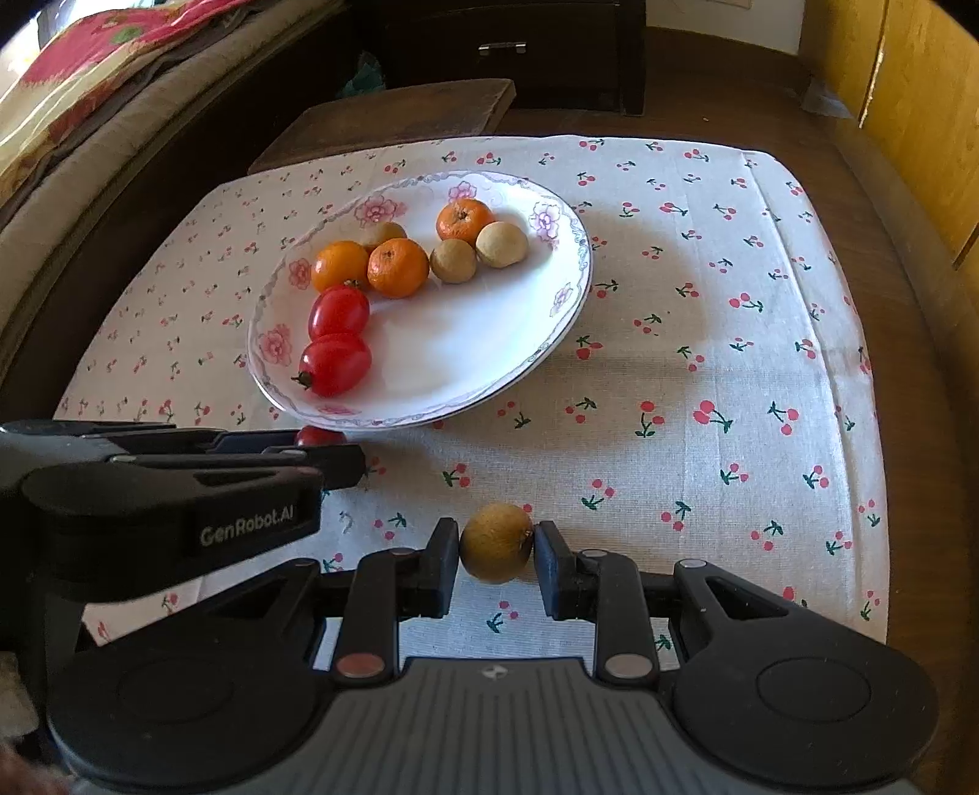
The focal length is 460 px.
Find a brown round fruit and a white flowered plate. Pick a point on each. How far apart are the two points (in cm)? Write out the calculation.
Brown round fruit: at (497, 536), depth ≈ 13.6 cm
White flowered plate: at (446, 346), depth ≈ 22.9 cm
Difference across the image ≈ 7.8 cm
Depth difference = 22.9 - 13.6 = 9.3 cm
Distance = √(difference across the image² + depth difference²) = √(7.8² + 9.3²) = 12.1 cm
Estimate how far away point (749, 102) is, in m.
0.778
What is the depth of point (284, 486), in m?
0.113
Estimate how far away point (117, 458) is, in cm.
9.9
